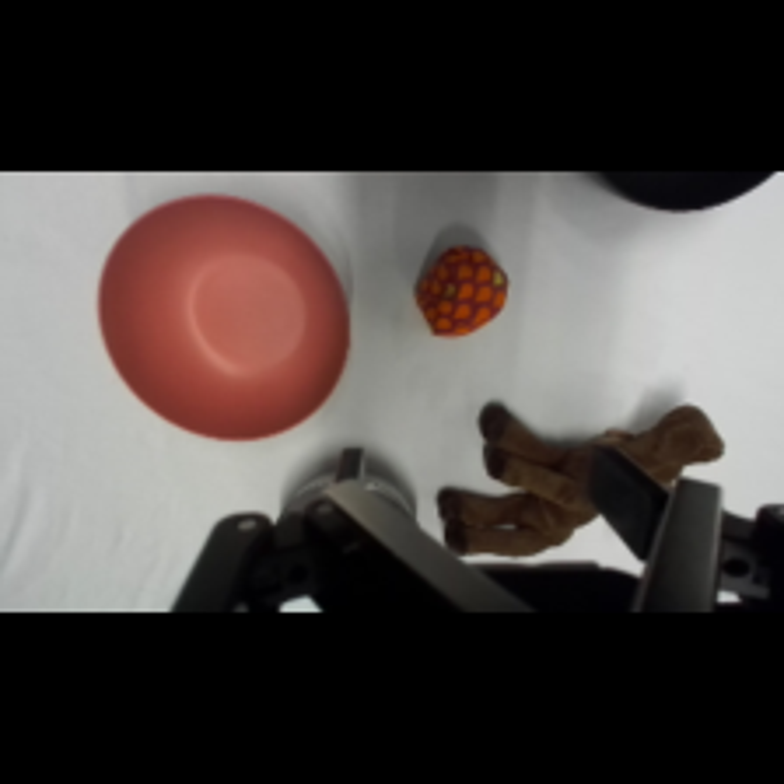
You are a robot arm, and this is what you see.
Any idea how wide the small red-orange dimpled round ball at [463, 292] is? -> The real width of the small red-orange dimpled round ball at [463, 292] is roughly 6.6 cm.
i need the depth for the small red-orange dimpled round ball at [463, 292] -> The distance between the lens and the small red-orange dimpled round ball at [463, 292] is 30.9 cm.
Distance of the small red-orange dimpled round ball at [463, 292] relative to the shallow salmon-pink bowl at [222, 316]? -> distance from the shallow salmon-pink bowl at [222, 316] to the small red-orange dimpled round ball at [463, 292] is roughly 19.9 cm
